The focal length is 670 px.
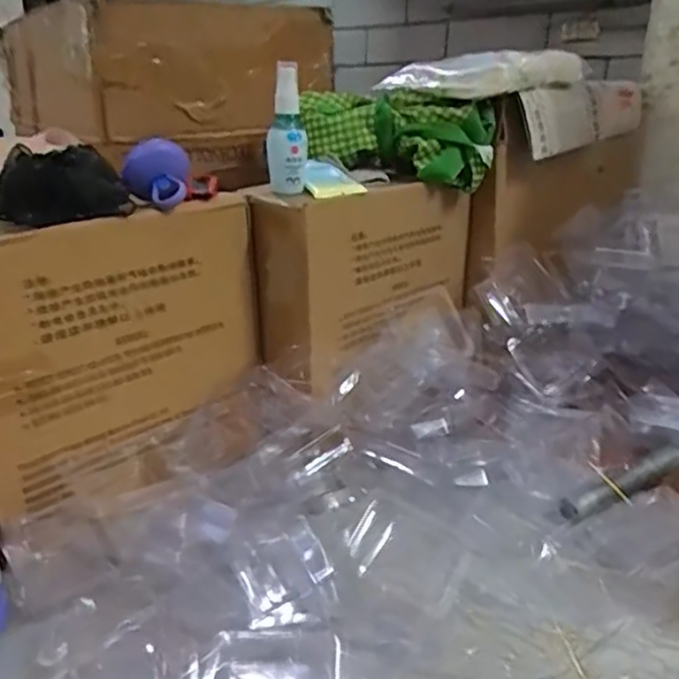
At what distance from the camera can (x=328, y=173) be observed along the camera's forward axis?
0.694 meters

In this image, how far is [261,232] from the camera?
2.139 feet

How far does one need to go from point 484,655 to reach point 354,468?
8.70 inches

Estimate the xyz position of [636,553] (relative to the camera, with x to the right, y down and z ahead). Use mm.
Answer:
(246, 178, 556)

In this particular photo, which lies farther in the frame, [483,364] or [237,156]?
[237,156]

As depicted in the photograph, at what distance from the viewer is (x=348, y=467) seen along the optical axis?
2.127ft

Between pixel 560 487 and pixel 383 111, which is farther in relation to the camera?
pixel 383 111

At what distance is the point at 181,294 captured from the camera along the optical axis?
2.043ft

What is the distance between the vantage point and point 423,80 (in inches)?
29.07

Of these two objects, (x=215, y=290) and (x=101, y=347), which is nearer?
(x=101, y=347)

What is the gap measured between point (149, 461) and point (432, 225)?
0.402 metres

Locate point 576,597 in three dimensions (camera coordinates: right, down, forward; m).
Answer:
(0.182, 0.199, 0.517)

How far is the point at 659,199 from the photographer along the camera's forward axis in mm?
1008

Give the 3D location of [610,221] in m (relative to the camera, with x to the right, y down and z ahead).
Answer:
(0.330, -0.144, 0.815)

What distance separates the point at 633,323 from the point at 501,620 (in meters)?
0.472

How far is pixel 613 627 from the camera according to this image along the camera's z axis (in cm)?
49.5

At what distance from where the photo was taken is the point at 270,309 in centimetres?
67.1

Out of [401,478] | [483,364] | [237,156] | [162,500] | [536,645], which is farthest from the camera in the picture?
[237,156]

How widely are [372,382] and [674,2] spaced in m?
0.723

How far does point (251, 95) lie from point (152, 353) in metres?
0.391

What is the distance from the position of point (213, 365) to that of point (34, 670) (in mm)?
298

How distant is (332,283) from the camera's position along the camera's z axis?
26.66 inches

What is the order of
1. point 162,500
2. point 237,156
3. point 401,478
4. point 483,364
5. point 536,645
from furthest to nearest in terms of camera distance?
point 237,156, point 483,364, point 401,478, point 162,500, point 536,645
